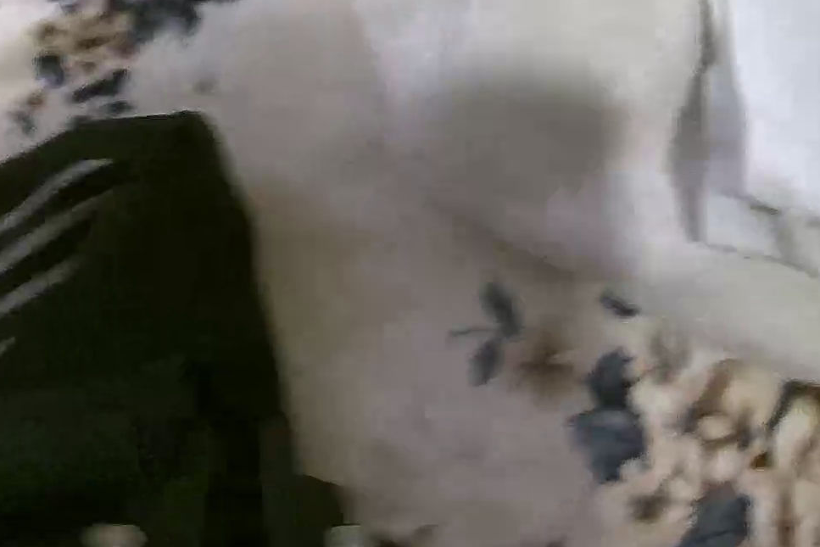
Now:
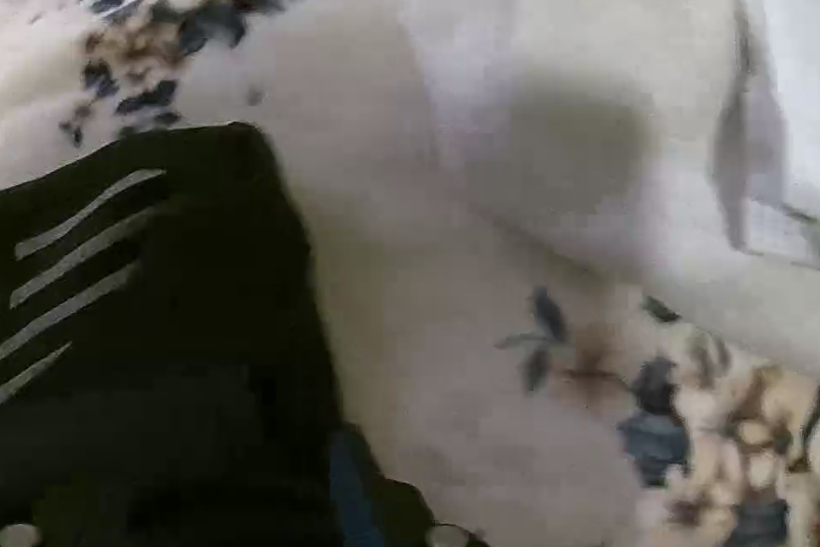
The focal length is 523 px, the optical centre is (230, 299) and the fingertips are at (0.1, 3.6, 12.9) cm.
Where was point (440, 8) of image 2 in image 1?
out of view
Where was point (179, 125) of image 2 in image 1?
[128, 113]
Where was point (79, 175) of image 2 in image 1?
[28, 165]
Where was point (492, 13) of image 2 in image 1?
[447, 2]
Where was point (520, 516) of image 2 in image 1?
[473, 509]
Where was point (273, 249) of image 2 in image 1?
[217, 240]
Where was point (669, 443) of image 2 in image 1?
[627, 437]
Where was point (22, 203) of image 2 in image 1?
out of view
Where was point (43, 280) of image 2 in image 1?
out of view
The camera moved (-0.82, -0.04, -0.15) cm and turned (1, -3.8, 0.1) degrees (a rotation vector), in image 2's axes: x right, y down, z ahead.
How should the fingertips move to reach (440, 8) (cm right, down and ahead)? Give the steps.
In image 1: out of view, so can't triangulate
Estimated depth ~ 21.3 cm
Right of the camera ~ 10.3 cm
Down from the camera ~ -14.3 cm
Offset = (right, down, depth) - fingertips = (10.3, -14.3, 21.3) - (0.1, 3.6, 12.9) = (10.2, -17.9, 8.4) cm
Would closing now pinch that exact spot? no
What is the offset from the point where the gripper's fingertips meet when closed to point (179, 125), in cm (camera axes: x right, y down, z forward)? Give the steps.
In image 1: (128, 113)
Lens distortion: too large to triangulate
Estimated depth ~ 25.9 cm
Right of the camera ~ -2.7 cm
Down from the camera ~ -9.0 cm
Offset = (right, down, depth) - fingertips = (-2.7, -9.0, 25.9) - (0.1, 3.6, 12.9) = (-2.8, -12.6, 13.0) cm
Would closing now pinch that exact spot? no
